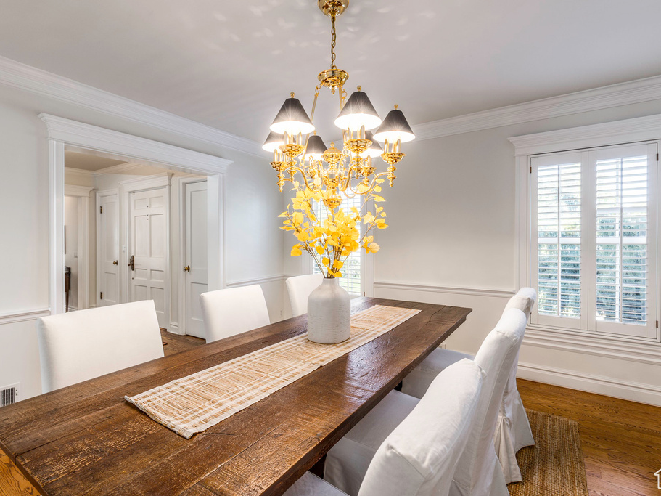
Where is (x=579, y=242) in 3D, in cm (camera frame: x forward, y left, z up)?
(298, -207, 4)

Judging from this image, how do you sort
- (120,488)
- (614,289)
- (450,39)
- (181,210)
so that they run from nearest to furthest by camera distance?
(120,488) < (450,39) < (614,289) < (181,210)

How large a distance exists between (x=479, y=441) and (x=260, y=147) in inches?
151

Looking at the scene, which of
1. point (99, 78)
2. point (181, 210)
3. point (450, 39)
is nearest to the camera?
point (450, 39)

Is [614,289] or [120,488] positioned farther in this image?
[614,289]

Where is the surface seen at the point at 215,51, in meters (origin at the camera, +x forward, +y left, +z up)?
(2.13, 0.72, 1.23)

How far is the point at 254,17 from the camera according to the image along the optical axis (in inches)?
71.5

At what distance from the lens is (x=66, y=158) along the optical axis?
4464mm

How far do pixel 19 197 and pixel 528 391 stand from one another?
4.18 meters

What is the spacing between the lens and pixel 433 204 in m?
3.64

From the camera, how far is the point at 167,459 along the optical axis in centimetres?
79

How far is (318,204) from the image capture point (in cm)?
447

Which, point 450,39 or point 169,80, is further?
point 169,80

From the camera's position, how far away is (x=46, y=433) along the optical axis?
2.89ft

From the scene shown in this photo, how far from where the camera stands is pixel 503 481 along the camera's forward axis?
1470 millimetres

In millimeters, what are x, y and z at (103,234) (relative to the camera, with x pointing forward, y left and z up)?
(5389, 3684, 212)

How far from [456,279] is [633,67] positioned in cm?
207

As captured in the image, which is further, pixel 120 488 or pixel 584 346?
pixel 584 346

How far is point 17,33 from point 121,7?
76 centimetres

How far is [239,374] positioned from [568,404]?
2.72 meters

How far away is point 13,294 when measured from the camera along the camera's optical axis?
2245 mm

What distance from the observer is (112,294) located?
5293 millimetres

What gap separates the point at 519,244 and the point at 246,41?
2.79 meters
